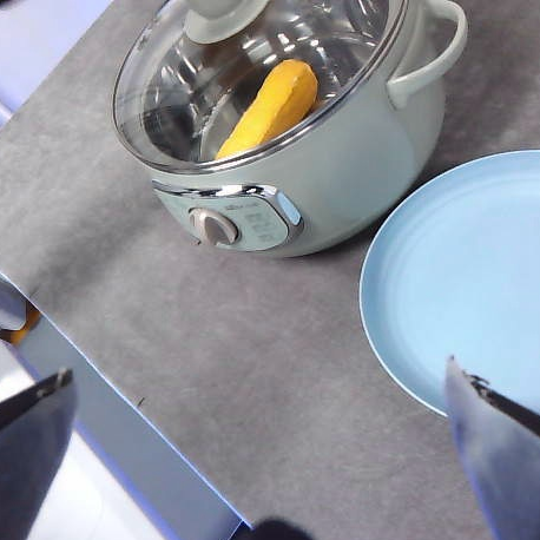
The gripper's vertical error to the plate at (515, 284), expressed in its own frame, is 59 mm down.
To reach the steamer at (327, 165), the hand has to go right.
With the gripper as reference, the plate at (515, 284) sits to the right.
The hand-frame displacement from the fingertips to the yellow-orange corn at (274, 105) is 8 mm right, 50 mm up and 333 mm forward.
